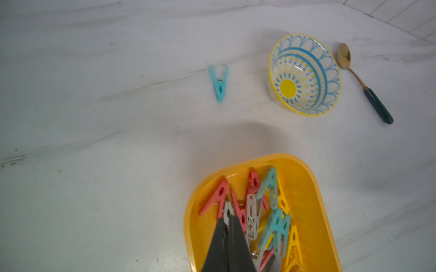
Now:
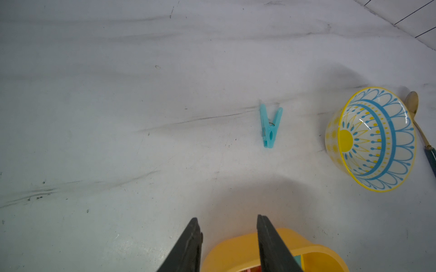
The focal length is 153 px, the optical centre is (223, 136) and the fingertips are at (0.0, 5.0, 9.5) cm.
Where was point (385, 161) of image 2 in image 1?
[321, 97]
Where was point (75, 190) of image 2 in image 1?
[46, 154]
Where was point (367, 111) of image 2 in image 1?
[301, 60]
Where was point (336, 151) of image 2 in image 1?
[281, 97]
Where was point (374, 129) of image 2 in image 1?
[310, 75]
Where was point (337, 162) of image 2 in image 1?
[285, 108]
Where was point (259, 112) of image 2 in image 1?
[209, 73]
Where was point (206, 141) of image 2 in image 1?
[164, 101]
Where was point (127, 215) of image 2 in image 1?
[97, 171]
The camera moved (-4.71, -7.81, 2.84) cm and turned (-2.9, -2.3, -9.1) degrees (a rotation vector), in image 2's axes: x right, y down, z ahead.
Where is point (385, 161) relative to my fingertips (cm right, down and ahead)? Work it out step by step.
Match in image 1: (321, 97)
Lens distortion: small, but non-square pixels can throw off triangulation
Depth by eye ≈ 21.4 cm
Right of the camera ≈ 22.6 cm
Down from the camera ≈ 3.3 cm
From the fingertips = (right, down, depth) - fingertips = (22.6, 3.3, 21.4) - (0.0, 5.0, 9.5) = (22.6, -1.7, 11.9) cm
If I closed now, would that point be between the fingertips? no
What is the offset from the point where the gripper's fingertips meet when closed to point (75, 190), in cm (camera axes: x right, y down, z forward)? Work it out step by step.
Match in image 1: (46, 154)
Lens distortion: small
With the camera's turn undone = (46, 154) rotated by (2.9, 2.3, 9.1) degrees = (60, 119)
Parallax in y = 119 - 190 = -71 px
Pixels from centre = 119 - 136 = -17 px
Depth = (focal length × move down - pixels from centre × move ahead) / parallax = (153 × (-7.81) - (-17) × 2.84) / (-71) = (-1194.93 - (-48.28)) / (-71) = -1146.65 / (-71) = 16.2 cm
Right of the camera ≈ -15.7 cm
Down from the camera ≈ 5.3 cm
From the fingertips = (right, down, depth) - fingertips = (-15.7, 5.3, 16.2) - (0.0, 5.0, 9.5) = (-15.7, 0.3, 6.7) cm
If I closed now, would that point be between the fingertips? no
